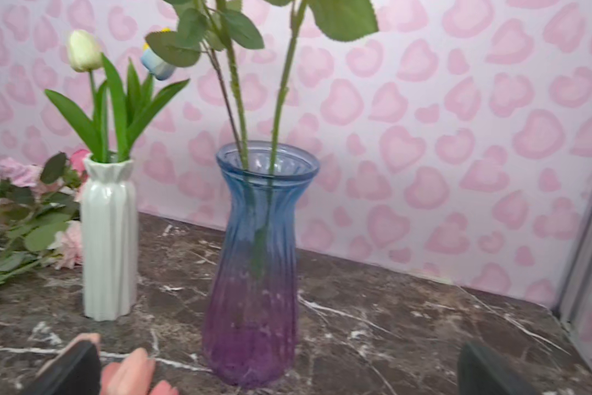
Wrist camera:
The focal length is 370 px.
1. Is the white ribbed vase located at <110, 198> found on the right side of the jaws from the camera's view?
no
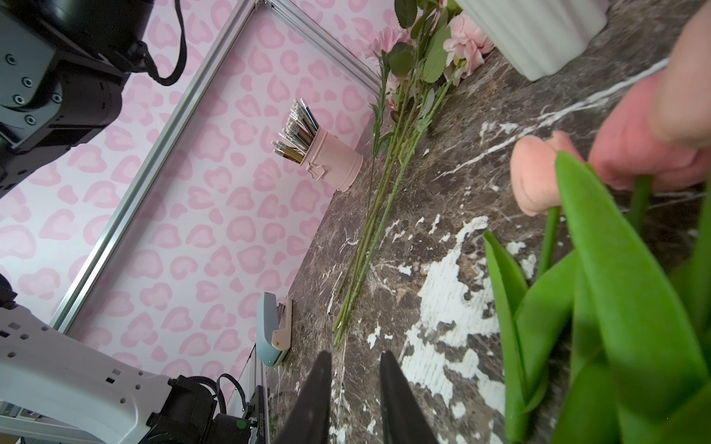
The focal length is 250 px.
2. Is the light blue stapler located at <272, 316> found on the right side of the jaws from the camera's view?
no
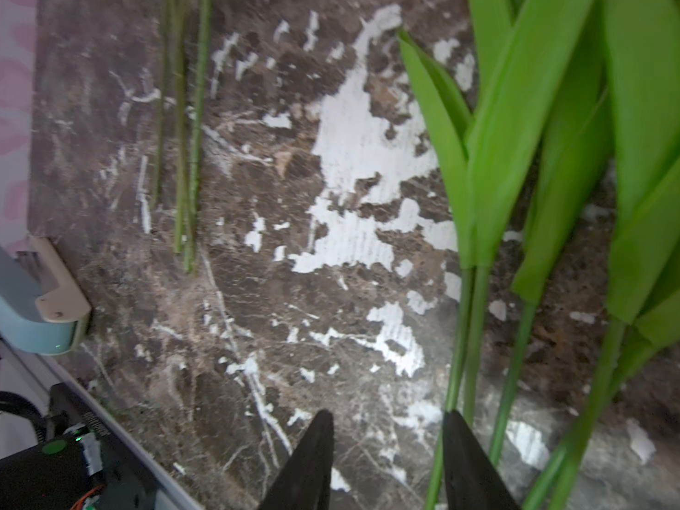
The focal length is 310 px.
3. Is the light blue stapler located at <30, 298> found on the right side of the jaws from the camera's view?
no
